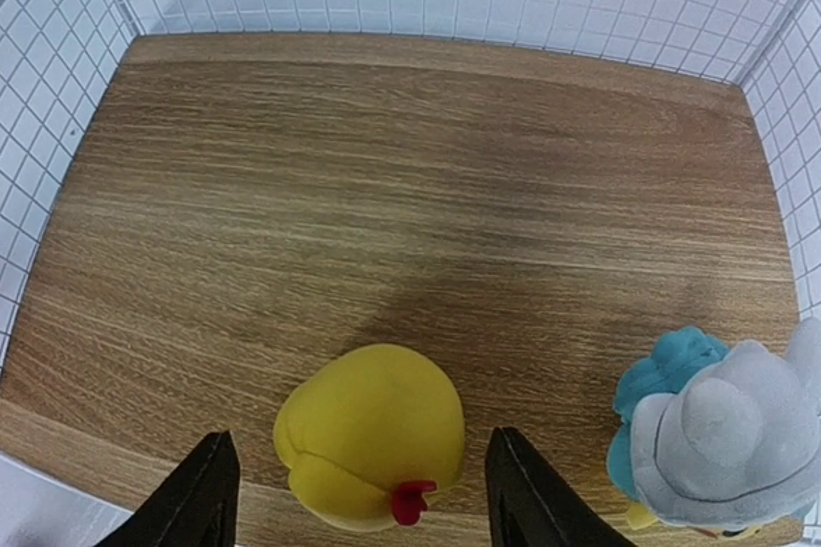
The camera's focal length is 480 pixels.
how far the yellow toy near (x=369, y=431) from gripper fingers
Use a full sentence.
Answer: Measured from the fingertips, the yellow toy near (x=369, y=431) is 0.024 m away.
